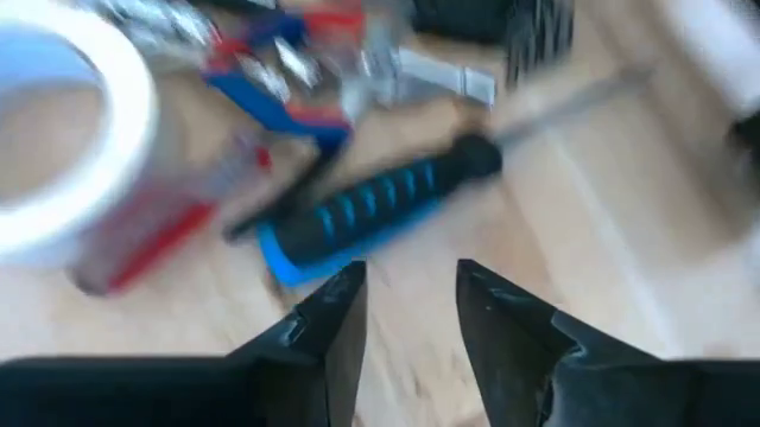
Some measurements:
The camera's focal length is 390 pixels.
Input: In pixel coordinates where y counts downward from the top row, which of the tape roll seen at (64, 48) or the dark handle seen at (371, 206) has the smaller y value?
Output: the tape roll
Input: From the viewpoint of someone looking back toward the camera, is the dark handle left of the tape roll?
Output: yes
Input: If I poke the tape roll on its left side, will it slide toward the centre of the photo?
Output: yes
